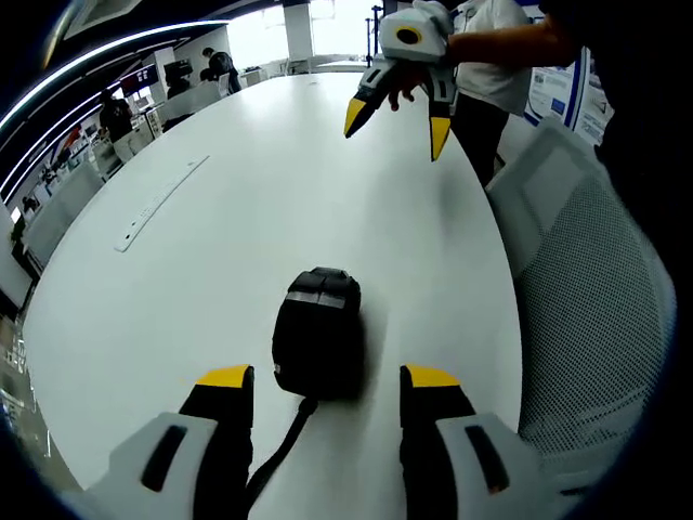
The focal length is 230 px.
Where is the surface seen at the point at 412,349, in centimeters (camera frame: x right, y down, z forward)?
(6.2, 7.6, 18.1)

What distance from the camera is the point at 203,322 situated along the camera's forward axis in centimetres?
19.7

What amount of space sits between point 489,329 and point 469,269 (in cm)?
7.3

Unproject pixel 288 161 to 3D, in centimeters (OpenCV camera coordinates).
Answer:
(-9.1, -17.5, 36.8)

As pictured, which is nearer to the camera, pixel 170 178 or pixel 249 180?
pixel 249 180

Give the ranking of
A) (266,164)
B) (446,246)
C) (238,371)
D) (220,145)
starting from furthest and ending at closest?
(220,145), (266,164), (446,246), (238,371)

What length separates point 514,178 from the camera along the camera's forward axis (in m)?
0.294

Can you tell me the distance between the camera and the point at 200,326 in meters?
0.194

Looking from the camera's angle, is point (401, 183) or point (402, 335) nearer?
point (402, 335)

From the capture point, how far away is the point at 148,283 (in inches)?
8.82

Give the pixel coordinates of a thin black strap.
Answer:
(282, 453)

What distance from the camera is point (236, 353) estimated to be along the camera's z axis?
180 millimetres

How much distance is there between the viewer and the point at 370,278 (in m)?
0.225

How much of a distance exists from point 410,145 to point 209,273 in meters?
0.421

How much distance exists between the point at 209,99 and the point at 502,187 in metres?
1.888

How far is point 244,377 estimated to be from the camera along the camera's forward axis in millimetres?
89

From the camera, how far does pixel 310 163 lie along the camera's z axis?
36.2cm

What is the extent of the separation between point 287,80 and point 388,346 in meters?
1.562
